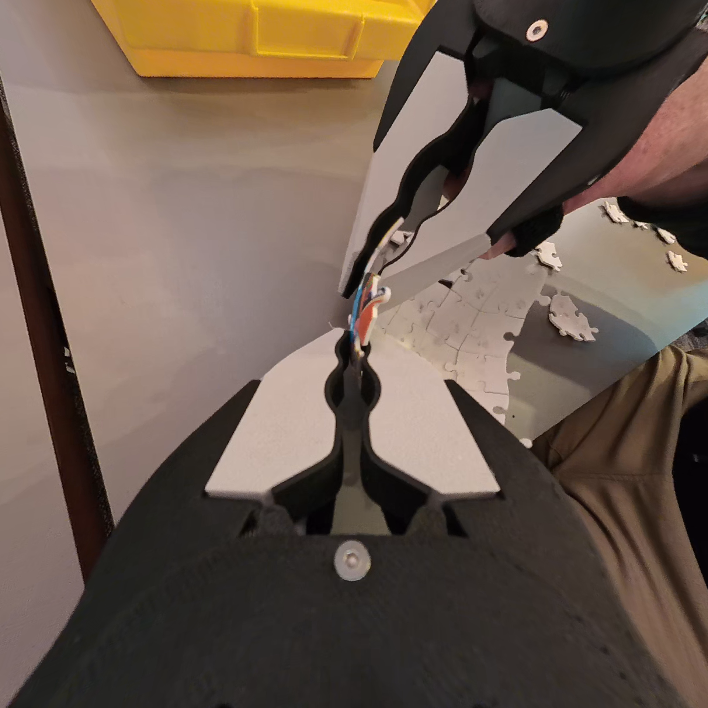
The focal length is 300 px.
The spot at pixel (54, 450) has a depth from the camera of 11.8 cm.
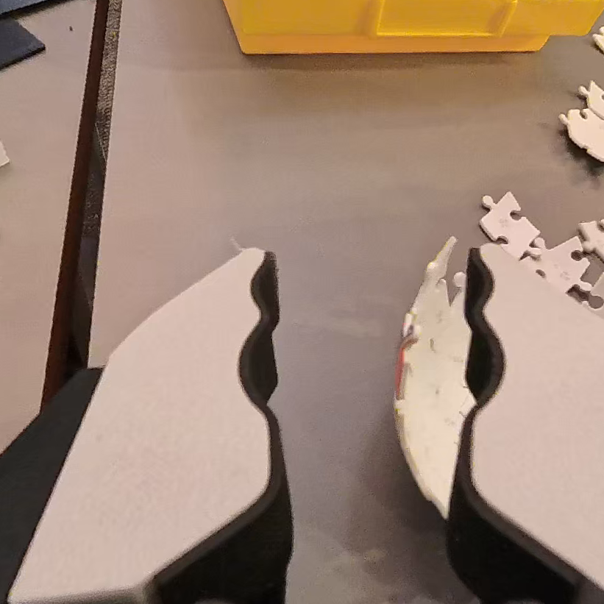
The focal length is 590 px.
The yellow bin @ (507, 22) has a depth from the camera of 29.7 cm.
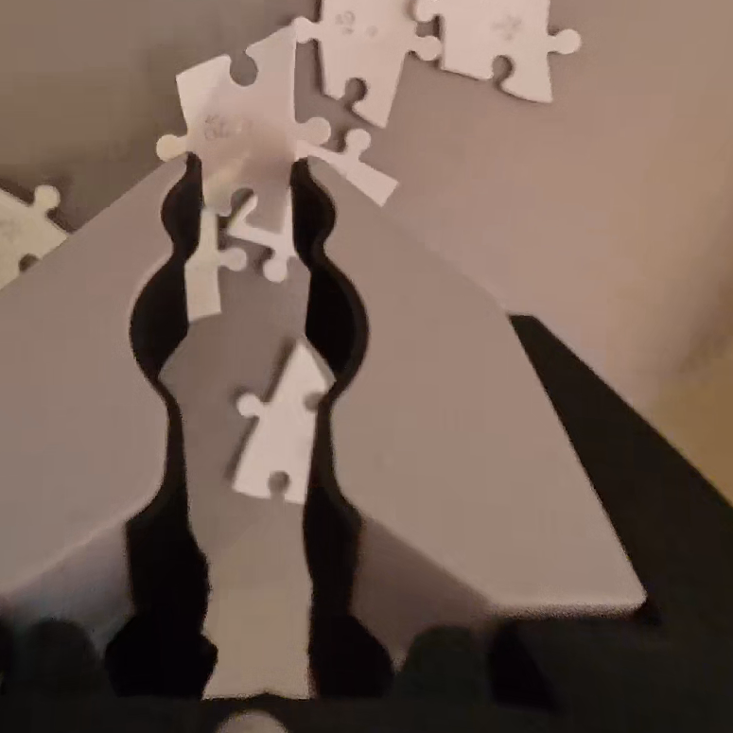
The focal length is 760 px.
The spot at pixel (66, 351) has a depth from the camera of 8.5 cm.
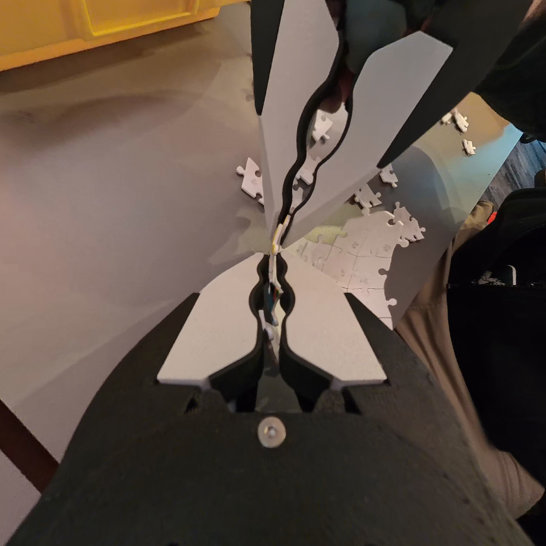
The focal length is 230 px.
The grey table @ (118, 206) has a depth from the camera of 13.4 cm.
